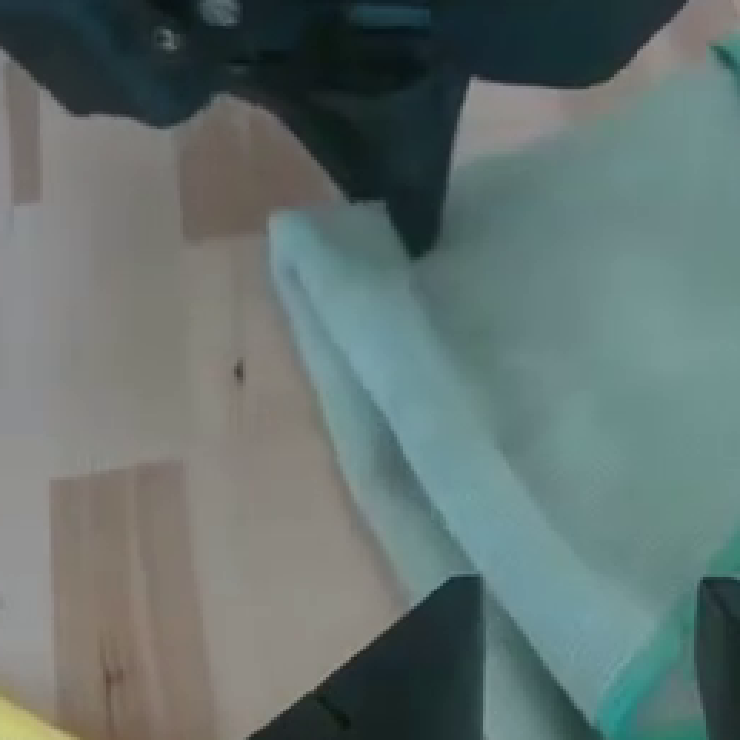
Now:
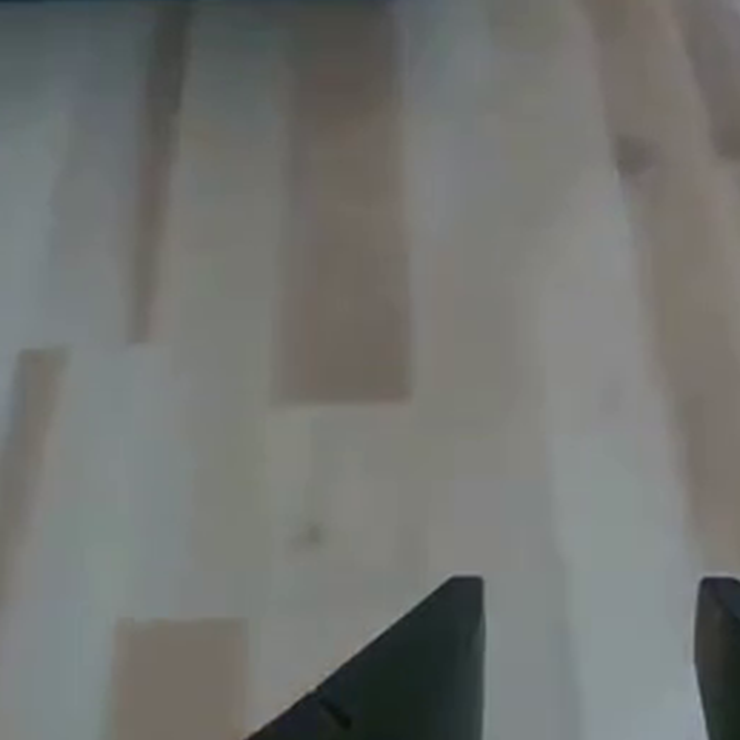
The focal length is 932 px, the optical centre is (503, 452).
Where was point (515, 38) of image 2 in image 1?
out of view
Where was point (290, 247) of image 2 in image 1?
hidden
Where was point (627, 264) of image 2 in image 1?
hidden
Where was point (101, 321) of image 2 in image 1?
out of view
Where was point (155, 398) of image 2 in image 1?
[54, 252]
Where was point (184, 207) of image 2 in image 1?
hidden
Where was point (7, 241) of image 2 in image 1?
out of view
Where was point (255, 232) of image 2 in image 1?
hidden
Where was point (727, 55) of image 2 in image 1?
out of view
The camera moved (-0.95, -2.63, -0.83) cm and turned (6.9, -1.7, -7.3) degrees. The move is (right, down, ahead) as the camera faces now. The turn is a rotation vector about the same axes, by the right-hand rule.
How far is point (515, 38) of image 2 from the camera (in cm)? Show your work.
In image 1: out of view, so can't triangulate
Depth ≈ 41.8 cm
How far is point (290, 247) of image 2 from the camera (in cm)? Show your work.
In image 1: hidden, so can't triangulate
Depth ≈ 34.8 cm
